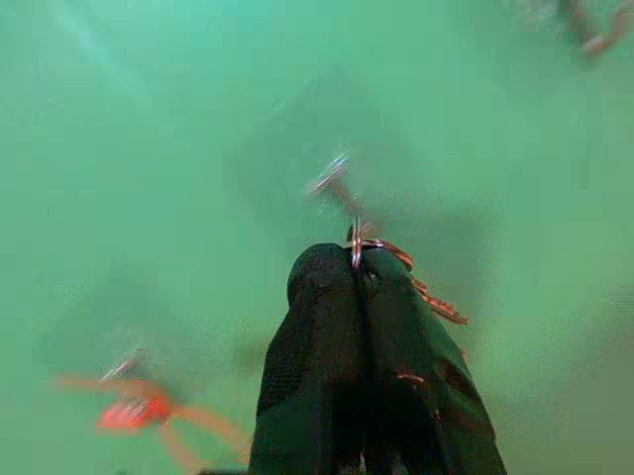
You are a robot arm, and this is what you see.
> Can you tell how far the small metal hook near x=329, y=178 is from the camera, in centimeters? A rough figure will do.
Roughly 11 centimeters.
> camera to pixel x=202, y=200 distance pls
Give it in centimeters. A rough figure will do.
Pixel x=202, y=200 sits about 12 centimeters away.
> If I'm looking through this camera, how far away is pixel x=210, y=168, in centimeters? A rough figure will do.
Approximately 12 centimeters.
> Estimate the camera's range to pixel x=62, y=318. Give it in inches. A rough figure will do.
Its depth is about 5 inches.
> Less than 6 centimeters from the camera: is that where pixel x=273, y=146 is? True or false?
False.
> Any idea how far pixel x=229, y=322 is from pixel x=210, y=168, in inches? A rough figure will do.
Around 2 inches.
